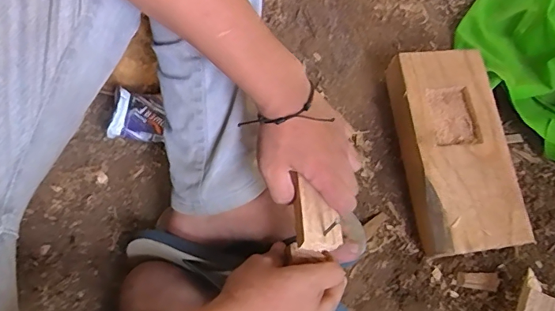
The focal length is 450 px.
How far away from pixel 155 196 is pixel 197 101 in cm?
18.9

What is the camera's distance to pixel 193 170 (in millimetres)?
453

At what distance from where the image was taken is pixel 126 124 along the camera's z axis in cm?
55.4

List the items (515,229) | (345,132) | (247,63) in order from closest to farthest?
(247,63)
(345,132)
(515,229)

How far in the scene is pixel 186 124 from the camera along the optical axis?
443 millimetres

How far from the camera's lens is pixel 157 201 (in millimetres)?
569

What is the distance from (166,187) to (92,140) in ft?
0.369

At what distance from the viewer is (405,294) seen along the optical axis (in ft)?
1.776

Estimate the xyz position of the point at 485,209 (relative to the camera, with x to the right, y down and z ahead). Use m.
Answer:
(0.249, 0.065, 0.537)

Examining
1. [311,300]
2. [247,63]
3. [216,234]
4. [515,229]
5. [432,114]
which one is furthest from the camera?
[432,114]

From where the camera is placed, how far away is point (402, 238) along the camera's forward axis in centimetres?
56.8

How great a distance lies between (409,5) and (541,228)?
37.9 cm

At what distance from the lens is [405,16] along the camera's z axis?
69.3 cm

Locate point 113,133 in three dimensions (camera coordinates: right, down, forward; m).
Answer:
(-0.201, -0.028, 0.547)

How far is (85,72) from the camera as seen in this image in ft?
1.161

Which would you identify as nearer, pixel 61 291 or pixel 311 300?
pixel 311 300

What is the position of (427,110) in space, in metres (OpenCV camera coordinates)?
(0.195, -0.059, 0.582)

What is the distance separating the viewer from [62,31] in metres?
0.324

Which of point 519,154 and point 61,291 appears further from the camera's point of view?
point 519,154

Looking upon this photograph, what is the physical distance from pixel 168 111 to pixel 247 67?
0.431 ft

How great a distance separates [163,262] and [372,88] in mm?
378

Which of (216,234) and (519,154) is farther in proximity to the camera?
(519,154)

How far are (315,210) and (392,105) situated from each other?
27.5cm
